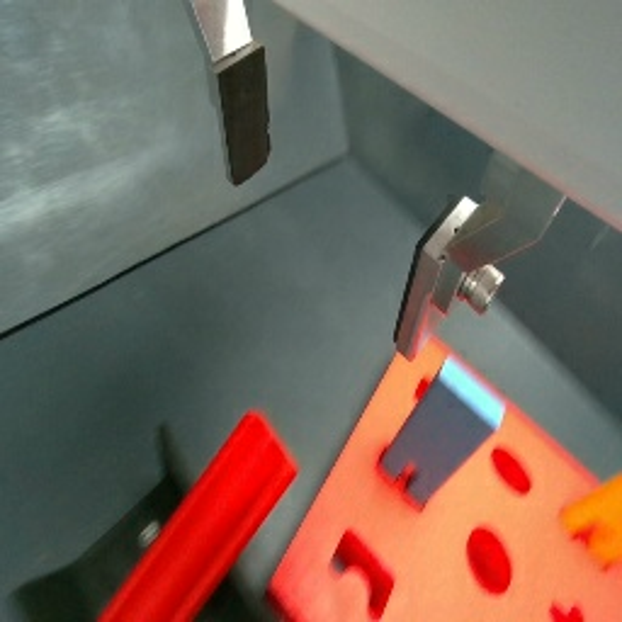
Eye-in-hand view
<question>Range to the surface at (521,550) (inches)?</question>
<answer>11.5 in</answer>
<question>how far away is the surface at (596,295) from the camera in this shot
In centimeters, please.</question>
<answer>42.9 cm</answer>
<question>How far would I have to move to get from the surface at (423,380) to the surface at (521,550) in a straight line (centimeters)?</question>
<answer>12.4 cm</answer>
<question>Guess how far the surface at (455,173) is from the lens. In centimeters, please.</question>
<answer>50.0 cm</answer>
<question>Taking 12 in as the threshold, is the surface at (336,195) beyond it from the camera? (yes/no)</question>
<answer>yes</answer>
